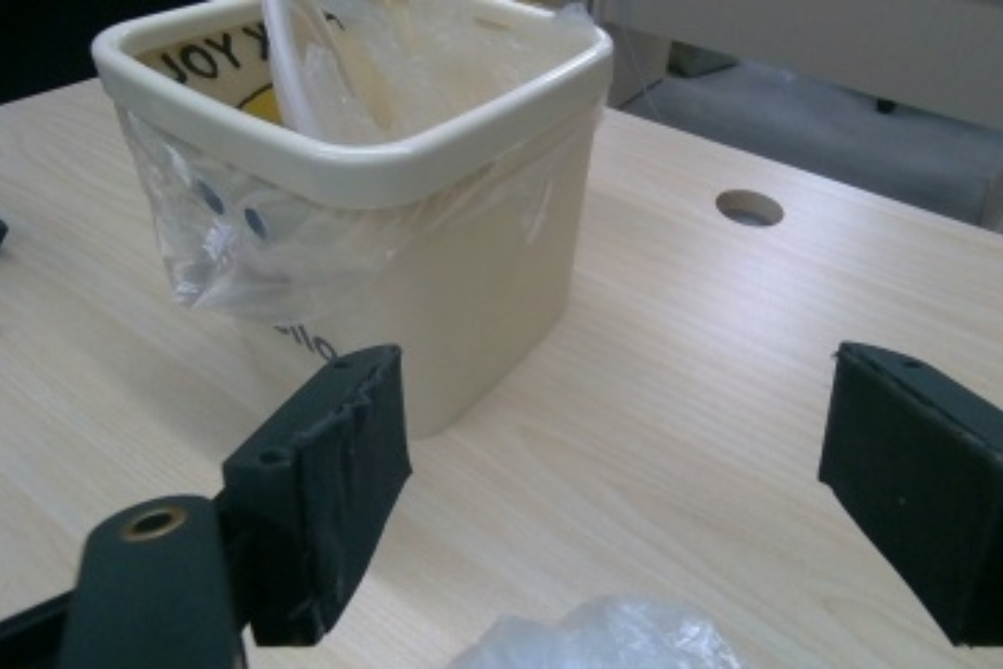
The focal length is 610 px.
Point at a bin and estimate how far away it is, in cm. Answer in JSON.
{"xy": [455, 294], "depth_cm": 23.4}
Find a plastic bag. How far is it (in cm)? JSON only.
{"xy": [628, 634], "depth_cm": 22.6}
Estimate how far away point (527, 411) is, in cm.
29.7
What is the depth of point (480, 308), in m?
0.256
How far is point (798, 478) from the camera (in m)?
0.280
